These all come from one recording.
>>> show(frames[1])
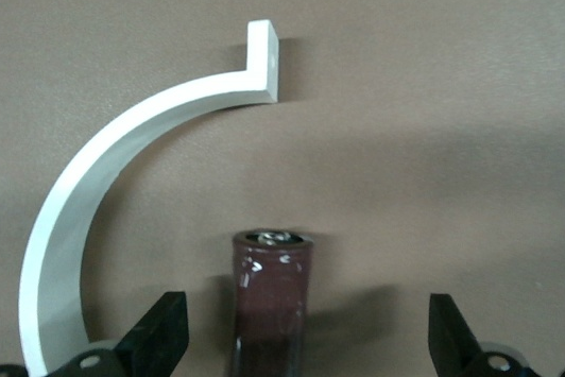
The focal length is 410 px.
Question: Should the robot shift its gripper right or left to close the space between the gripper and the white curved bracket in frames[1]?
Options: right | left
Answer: left

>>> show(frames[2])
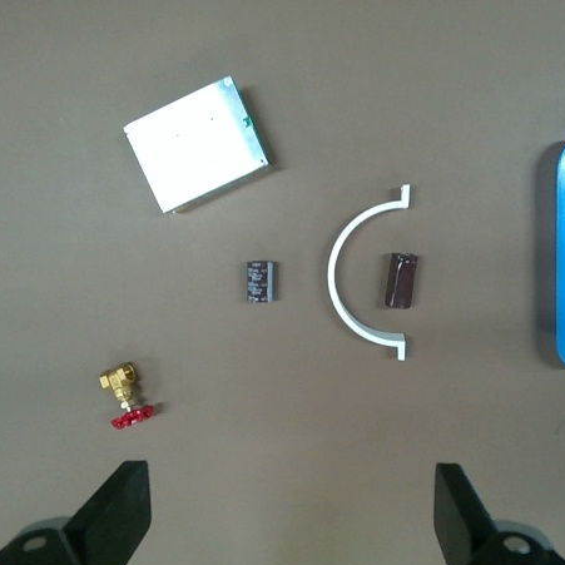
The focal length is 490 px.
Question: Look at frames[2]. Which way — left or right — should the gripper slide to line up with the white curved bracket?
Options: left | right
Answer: right

